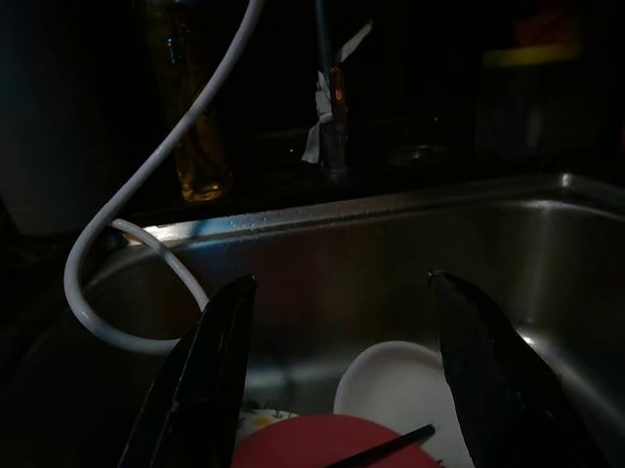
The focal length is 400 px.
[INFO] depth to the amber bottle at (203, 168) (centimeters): 44
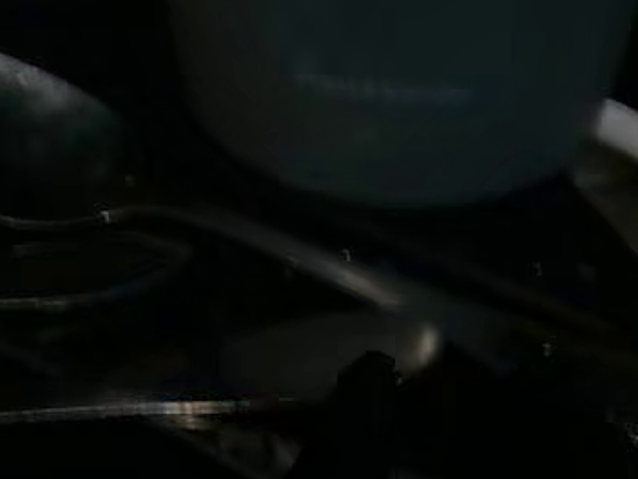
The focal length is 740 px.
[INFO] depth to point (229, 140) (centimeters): 16
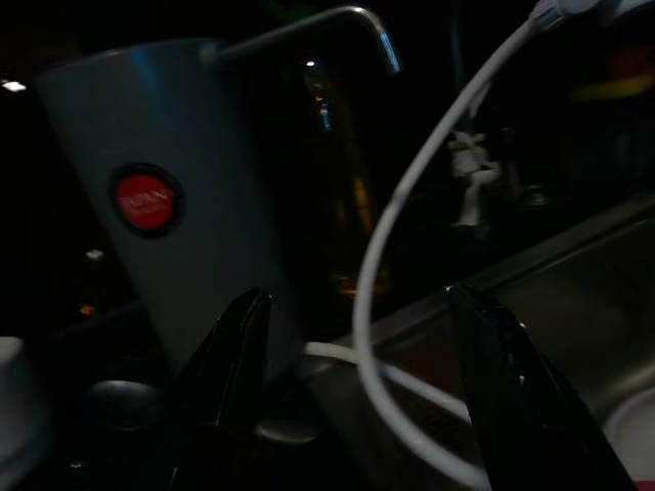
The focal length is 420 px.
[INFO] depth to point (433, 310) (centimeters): 40
